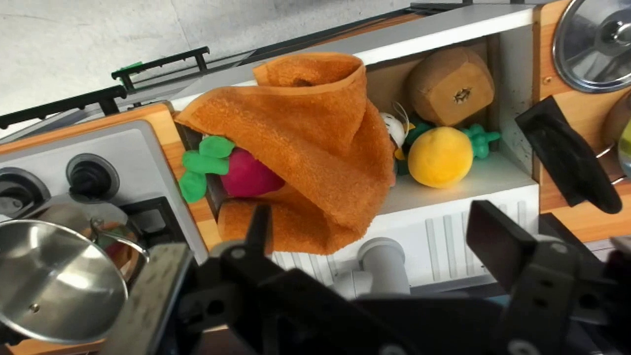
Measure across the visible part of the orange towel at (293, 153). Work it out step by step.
Physical size: about 18.7 cm
Edge pixels: (260, 66), (331, 252)
Size in pixels = sqrt((331 - 260)^2 + (252 - 66)^2) = 199 px
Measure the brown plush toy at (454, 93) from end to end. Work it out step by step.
Physical size: about 7.4 cm
Edge pixels: (430, 54), (468, 116)
Size in pixels = sqrt((468 - 430)^2 + (116 - 54)^2) = 73 px
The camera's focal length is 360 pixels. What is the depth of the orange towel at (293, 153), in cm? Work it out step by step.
Distance from the camera = focal length * physical size / size in pixels = 360 * 18.7 / 199 = 33.8 cm
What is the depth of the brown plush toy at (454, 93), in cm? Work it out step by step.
Distance from the camera = focal length * physical size / size in pixels = 360 * 7.4 / 73 = 36.5 cm
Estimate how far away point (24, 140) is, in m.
0.355
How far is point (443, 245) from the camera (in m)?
0.381
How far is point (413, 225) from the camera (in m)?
0.373
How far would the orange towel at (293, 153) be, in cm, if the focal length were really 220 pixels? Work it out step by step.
Distance from the camera = focal length * physical size / size in pixels = 220 * 18.7 / 199 = 20.7 cm
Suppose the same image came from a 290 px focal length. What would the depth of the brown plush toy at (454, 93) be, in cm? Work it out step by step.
Distance from the camera = focal length * physical size / size in pixels = 290 * 7.4 / 73 = 29.4 cm
